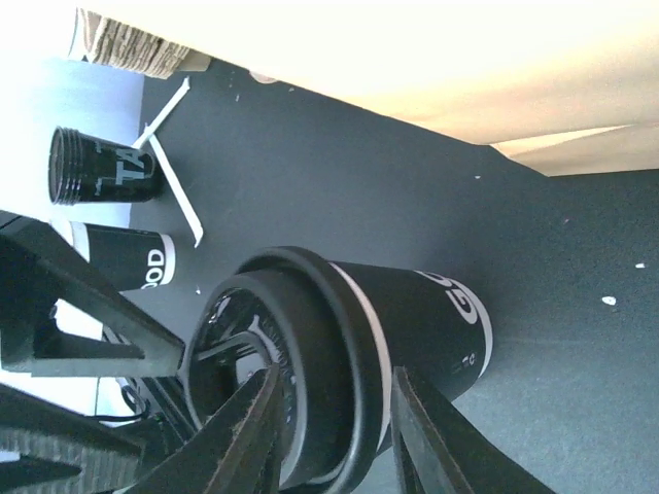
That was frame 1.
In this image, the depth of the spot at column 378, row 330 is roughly 12.5cm.
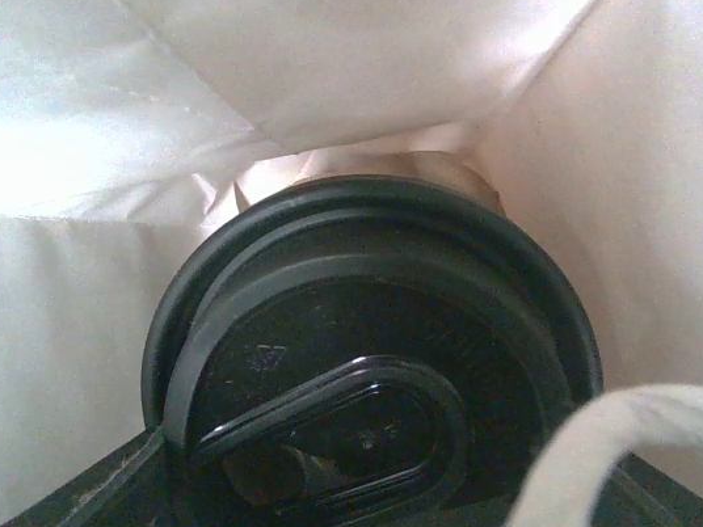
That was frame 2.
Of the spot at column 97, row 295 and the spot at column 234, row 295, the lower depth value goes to the spot at column 234, row 295.
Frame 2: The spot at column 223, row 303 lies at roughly 8.3cm from the camera.
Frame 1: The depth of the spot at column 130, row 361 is 16.0cm.
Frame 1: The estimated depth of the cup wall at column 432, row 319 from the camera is 15.3cm.
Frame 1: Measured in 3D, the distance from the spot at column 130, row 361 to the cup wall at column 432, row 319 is 12.0cm.
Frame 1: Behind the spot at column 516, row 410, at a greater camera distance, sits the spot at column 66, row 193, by 25.5cm.
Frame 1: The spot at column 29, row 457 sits 12.0cm from the camera.
